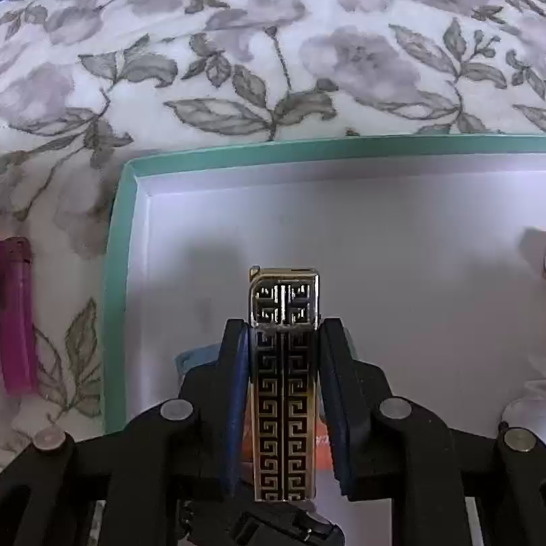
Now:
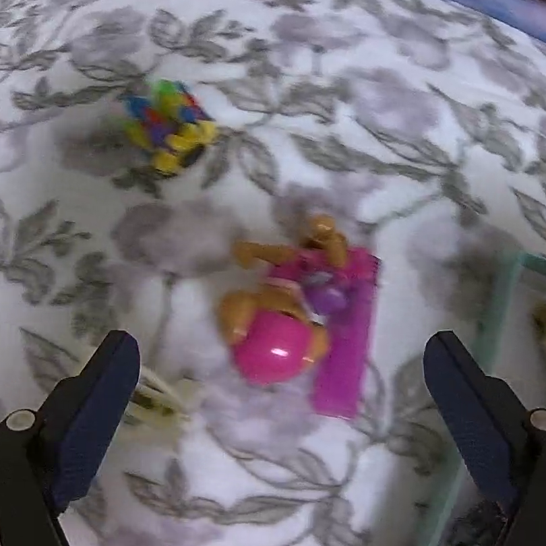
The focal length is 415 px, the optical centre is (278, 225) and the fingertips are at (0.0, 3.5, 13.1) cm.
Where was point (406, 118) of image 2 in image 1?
[45, 100]
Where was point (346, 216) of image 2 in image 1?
[5, 213]
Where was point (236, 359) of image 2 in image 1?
out of view
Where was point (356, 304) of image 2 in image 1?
[6, 285]
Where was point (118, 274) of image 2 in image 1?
out of view
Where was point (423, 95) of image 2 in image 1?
[59, 70]
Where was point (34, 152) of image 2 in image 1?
out of view
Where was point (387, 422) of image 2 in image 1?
[71, 386]
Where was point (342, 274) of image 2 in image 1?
out of view
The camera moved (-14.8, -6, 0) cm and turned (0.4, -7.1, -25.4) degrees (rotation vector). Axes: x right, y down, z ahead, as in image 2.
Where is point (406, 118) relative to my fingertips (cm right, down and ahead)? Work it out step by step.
In image 1: (45, 100)
Lens distortion: too large to triangulate
Depth ≈ 23.5 cm
Right of the camera ≈ 7.7 cm
Down from the camera ≈ -6.4 cm
Offset = (right, down, depth) - fingertips = (7.7, -6.4, 23.5) - (0.0, 3.5, 13.1) = (7.7, -9.9, 10.4) cm
Would closing now pinch that exact spot? no
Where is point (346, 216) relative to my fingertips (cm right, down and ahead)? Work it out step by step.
In image 1: (5, 213)
Lens distortion: too large to triangulate
Depth ≈ 21.4 cm
Right of the camera = (x - centre x) · depth / focal length = (346 - 278) · 21.4 / 415 = 3.5 cm
Down from the camera = (y - centre y) · depth / focal length = (216 - 225) · 21.4 / 415 = -0.5 cm
Offset = (right, down, depth) - fingertips = (3.5, -0.5, 21.4) - (0.0, 3.5, 13.1) = (3.5, -4.0, 8.3) cm
Would closing now pinch that exact spot? no
